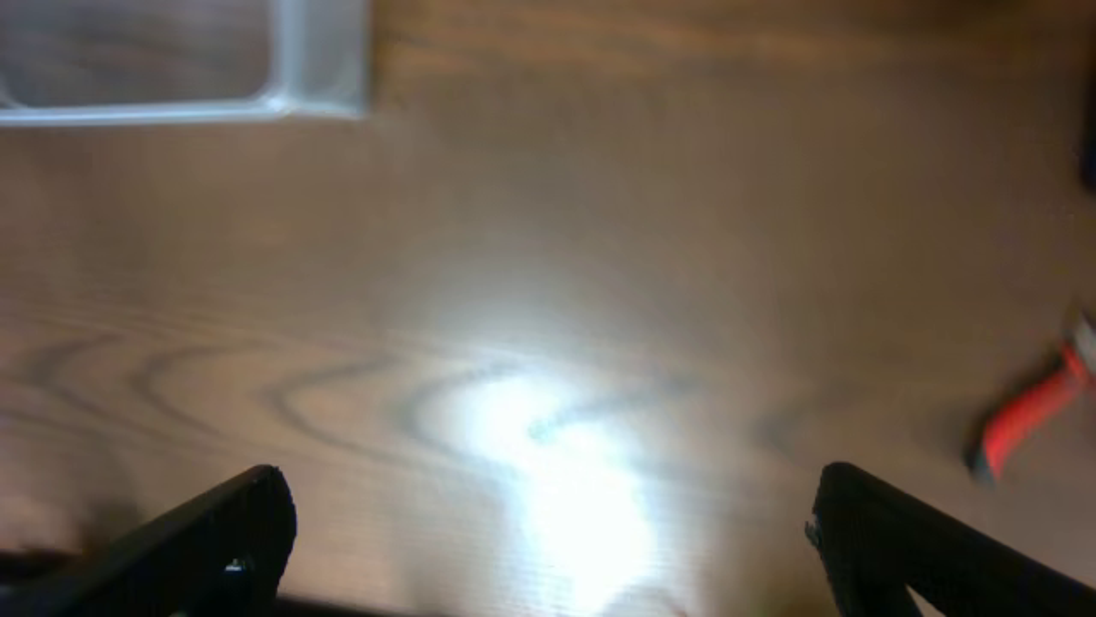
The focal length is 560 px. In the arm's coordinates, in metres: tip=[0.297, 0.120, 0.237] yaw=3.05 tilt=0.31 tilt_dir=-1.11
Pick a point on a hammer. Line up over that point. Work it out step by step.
Hammer: at (1048, 396)
Where the gripper would land: (613, 298)
Offset right in the picture ≈ 0.240 m
Offset up in the picture ≈ -0.046 m
Picture right, in the arm's axes = (cos(yaw), sin(yaw)) = (cos(3.05), sin(3.05)) = (-0.996, 0.091)
Picture up, in the arm's axes = (-sin(yaw), cos(yaw)) = (-0.091, -0.996)
Move = offset right × picture right + offset up × picture up = 0.240 × (-0.996, 0.091) + (-0.046) × (-0.091, -0.996) = (-0.235, 0.068) m
Target = tip + move = (0.297, 0.120) + (-0.235, 0.068) = (0.062, 0.188) m
Distance to move = √((-0.235)² + 0.068²) = 0.245 m
Lined up to begin with (within 0.02 m)? 0.245 ≥ 0.02, so no
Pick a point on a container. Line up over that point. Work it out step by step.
Container: at (108, 60)
Where the gripper would land: (613, 298)
Offset right in the picture ≈ -0.335 m
Offset up in the picture ≈ 0.150 m
Picture right, in the arm's axes = (cos(yaw), sin(yaw)) = (cos(3.05), sin(3.05)) = (-0.996, 0.091)
Picture up, in the arm's axes = (-sin(yaw), cos(yaw)) = (-0.091, -0.996)
Move = offset right × picture right + offset up × picture up = -0.335 × (-0.996, 0.091) + 0.150 × (-0.091, -0.996) = (0.320, -0.180) m
Target = tip + move = (0.297, 0.120) + (0.320, -0.180) = (0.617, -0.060) m
Distance to move = √(0.320² + (-0.180)²) = 0.367 m
Lined up to begin with (within 0.02 m)? 0.367 ≥ 0.02, so no
